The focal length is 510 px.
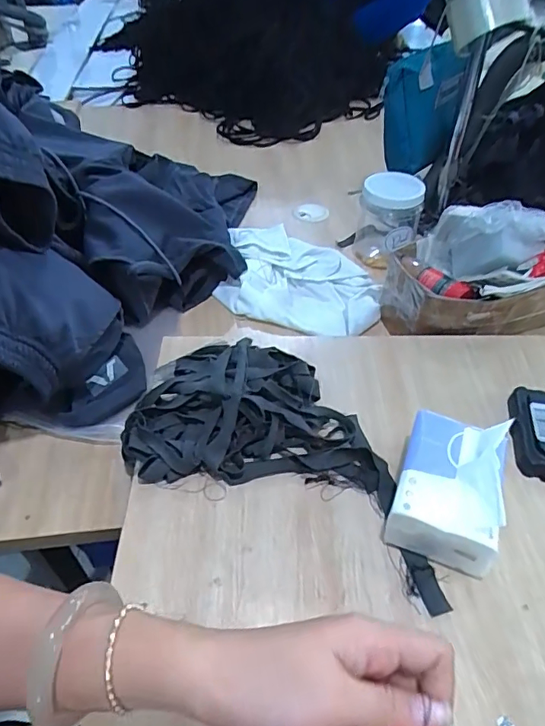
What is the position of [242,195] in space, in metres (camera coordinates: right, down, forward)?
(-0.057, -0.320, 0.969)

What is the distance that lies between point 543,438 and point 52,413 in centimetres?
53.0

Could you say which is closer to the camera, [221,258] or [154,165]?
[221,258]

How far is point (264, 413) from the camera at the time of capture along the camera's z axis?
0.51 metres

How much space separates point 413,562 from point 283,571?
11.2 centimetres

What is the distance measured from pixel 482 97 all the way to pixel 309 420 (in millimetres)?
611

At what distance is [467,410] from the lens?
578 millimetres

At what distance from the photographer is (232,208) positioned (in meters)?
0.97

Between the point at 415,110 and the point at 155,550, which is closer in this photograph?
the point at 155,550

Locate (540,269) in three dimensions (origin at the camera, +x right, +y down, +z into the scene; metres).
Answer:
(0.335, -0.116, 0.635)

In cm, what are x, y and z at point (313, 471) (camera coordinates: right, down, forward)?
(4.0, 10.7, 50.2)

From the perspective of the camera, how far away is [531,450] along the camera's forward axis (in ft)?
1.66

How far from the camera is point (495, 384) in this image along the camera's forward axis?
58.8cm

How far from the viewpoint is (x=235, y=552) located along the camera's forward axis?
44.6 centimetres

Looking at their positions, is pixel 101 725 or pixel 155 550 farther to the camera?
pixel 155 550

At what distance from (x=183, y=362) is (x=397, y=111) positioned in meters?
0.55

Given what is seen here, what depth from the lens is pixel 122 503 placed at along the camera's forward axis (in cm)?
51.1

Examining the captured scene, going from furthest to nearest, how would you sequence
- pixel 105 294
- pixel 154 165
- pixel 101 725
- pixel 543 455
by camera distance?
pixel 154 165 > pixel 105 294 > pixel 543 455 > pixel 101 725

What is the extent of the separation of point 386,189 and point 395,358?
30.6 cm

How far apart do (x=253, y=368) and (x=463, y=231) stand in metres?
0.35

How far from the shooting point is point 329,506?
0.48 meters

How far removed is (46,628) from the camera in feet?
0.85

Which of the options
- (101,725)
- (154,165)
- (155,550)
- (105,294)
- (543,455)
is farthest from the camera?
(154,165)
